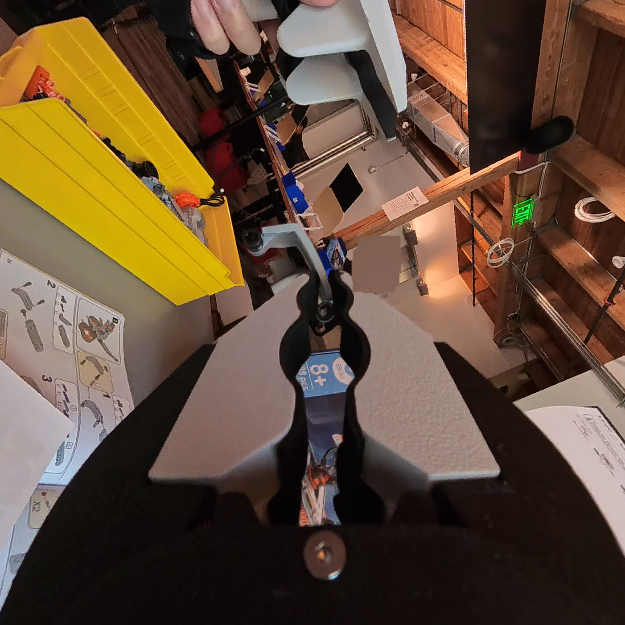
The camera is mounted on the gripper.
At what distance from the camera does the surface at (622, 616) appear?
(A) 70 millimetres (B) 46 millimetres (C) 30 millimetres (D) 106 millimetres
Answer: (B) 46 millimetres
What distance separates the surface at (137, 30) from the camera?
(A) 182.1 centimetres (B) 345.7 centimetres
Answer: (B) 345.7 centimetres
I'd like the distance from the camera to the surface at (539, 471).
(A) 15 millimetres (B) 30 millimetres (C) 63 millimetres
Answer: (C) 63 millimetres
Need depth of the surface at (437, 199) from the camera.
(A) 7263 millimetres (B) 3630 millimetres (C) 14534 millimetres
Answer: (B) 3630 millimetres
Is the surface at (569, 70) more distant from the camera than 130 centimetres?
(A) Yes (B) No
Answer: (A) Yes
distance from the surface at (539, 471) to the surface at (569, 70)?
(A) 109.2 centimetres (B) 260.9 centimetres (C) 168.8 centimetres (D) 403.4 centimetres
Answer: (D) 403.4 centimetres
